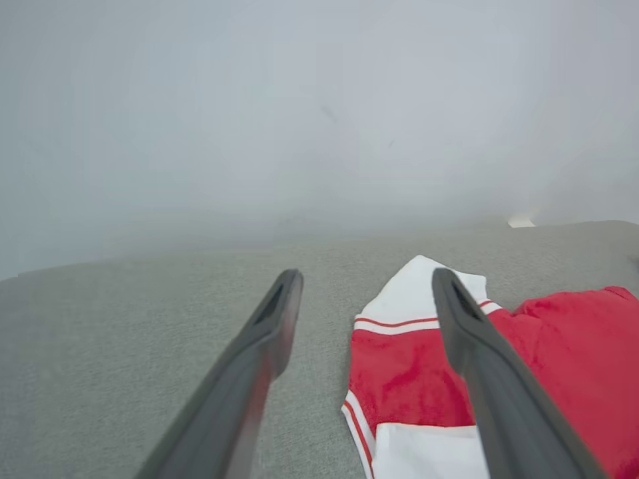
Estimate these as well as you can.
Seen from the camera, the garment at (x=598, y=372) lies at a depth of 0.273 m.
The distance separating the garment at (x=598, y=372) and the spot at (x=211, y=38) is roughly 0.583 m.
In this image, the depth of the spot at (x=586, y=381) is roughly 0.267 m.
The camera's distance to the spot at (x=396, y=330) comes out to 0.297 m.
In the real scene, the spot at (x=129, y=167) and the spot at (x=586, y=381) are separated by 0.645 m, point to point.
The z-distance from the camera to the spot at (x=253, y=101) is 0.497 m.
From the viewpoint of this photo, the spot at (x=42, y=165) is 0.504 m away.
The z-distance from the camera to the spot at (x=211, y=38) is 0.433 m.
